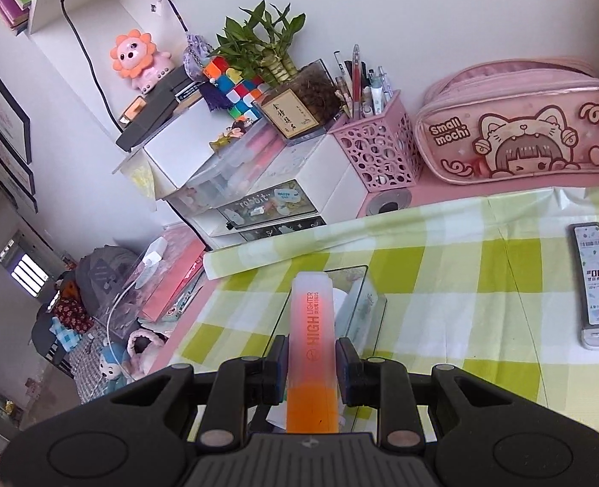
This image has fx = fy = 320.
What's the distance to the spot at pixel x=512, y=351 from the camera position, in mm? Estimated at 166 millimetres.
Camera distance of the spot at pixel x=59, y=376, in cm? Its depth is about 280.7 centimetres.
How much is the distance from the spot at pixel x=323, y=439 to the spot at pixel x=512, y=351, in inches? Roughly 7.0 inches.
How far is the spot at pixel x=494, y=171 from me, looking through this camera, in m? Depth: 0.267 metres.
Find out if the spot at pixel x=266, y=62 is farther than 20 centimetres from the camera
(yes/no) Yes.
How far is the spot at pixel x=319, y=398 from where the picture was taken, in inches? I'd say 4.5 inches.
